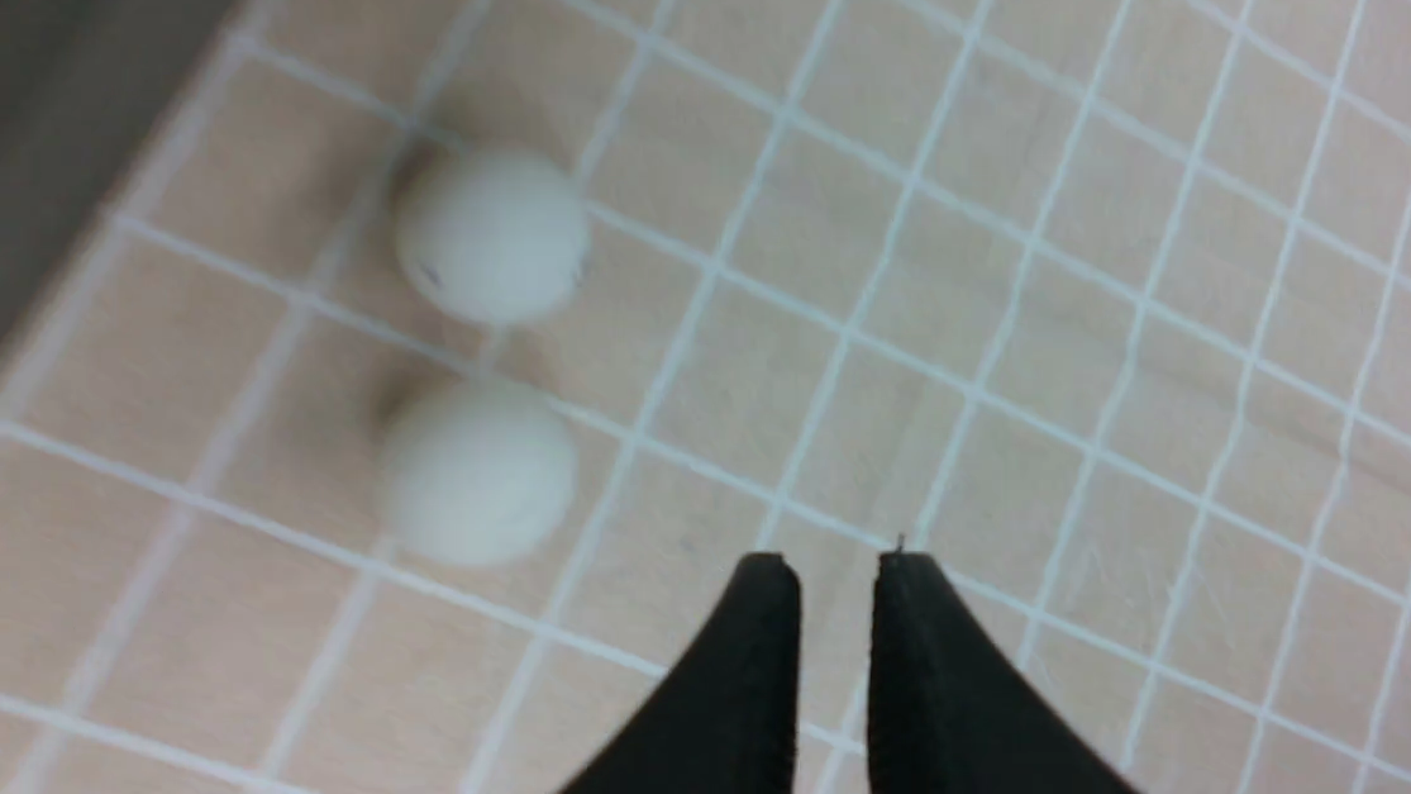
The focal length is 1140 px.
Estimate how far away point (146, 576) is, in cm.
22.3
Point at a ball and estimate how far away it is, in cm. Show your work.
Position in the image: (481, 460)
Endpoints: (382, 466), (574, 480)
Size in the image = sqrt((574 - 382)^2 + (480 - 466)^2) = 193 px
Physical size: about 3.5 cm
Distance from the camera = focal length * physical size / size in the image = 1140 * 3.5 / 193 = 20.7 cm
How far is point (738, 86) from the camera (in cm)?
28.5
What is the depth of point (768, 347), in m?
0.275
